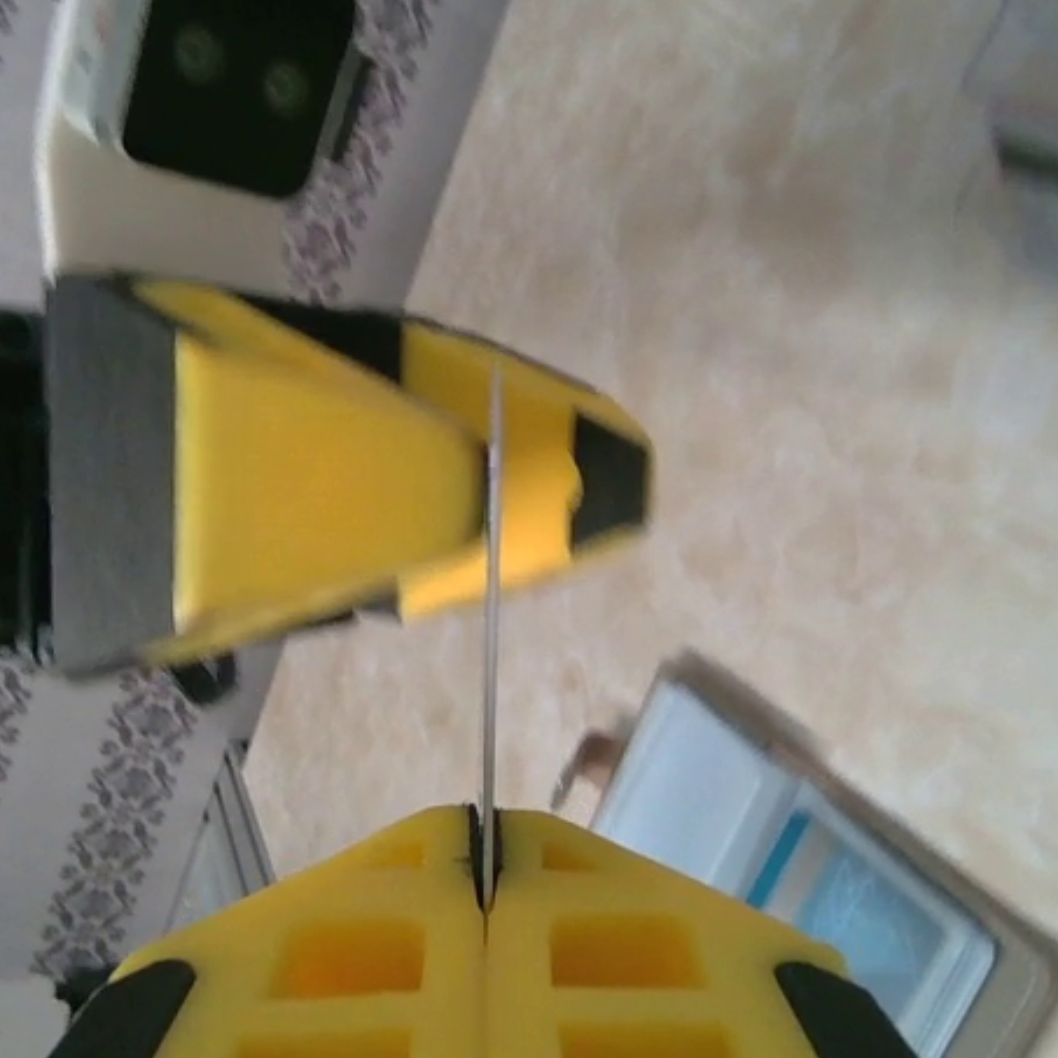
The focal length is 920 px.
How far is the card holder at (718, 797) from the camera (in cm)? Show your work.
Physical span ≈ 15.3 cm
Edges: (633, 730), (1042, 1021)
Span in pixels = sqrt((1042 - 633)^2 + (1021 - 730)^2) = 502 px
Depth = focal length * physical span / span in pixels = 920 * 15.3 / 502 = 28.0 cm
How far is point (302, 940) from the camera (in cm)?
6.9
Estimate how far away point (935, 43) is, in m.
0.311
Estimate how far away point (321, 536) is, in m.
0.111
